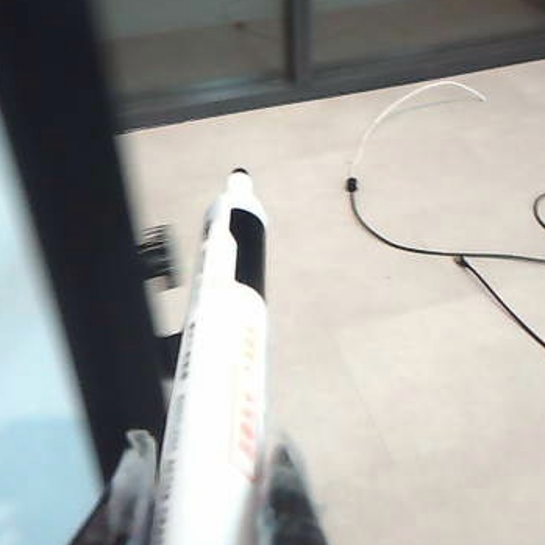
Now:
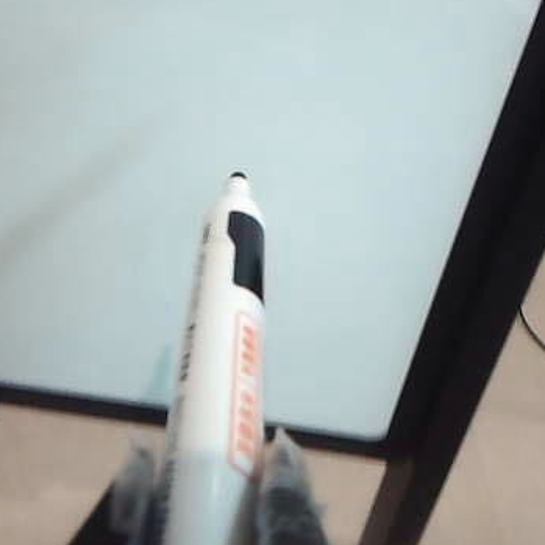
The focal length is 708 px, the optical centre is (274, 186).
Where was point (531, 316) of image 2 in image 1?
[366, 215]
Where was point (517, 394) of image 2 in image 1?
[370, 295]
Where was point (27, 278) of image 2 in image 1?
out of view
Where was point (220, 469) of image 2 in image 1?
moved
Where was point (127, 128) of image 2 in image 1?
out of view
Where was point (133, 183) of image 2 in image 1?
out of view
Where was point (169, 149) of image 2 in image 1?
out of view
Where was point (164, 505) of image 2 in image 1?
on the gripper
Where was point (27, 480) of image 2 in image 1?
out of view
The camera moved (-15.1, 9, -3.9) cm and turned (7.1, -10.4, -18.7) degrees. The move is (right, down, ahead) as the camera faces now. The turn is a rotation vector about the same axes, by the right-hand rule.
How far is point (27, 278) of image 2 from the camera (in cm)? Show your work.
Match in image 1: out of view, so can't triangulate
Estimated depth ≈ 37.1 cm
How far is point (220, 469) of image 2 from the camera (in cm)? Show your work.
Match in image 1: it moved, so can't triangulate
Estimated depth ≈ 9.4 cm
